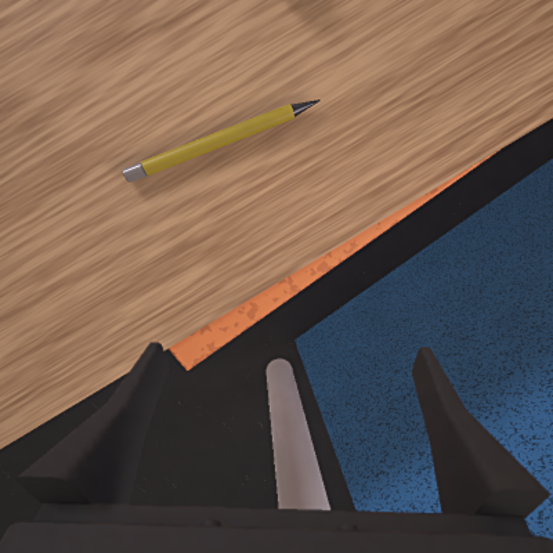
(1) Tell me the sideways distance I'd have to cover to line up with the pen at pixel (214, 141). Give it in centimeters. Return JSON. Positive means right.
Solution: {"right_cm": -5.1}
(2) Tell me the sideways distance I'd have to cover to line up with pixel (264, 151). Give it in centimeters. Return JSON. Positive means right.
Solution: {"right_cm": -2.2}
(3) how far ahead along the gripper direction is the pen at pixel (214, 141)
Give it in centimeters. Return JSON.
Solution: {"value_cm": 13.4}
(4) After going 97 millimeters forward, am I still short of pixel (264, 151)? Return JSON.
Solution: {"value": true}
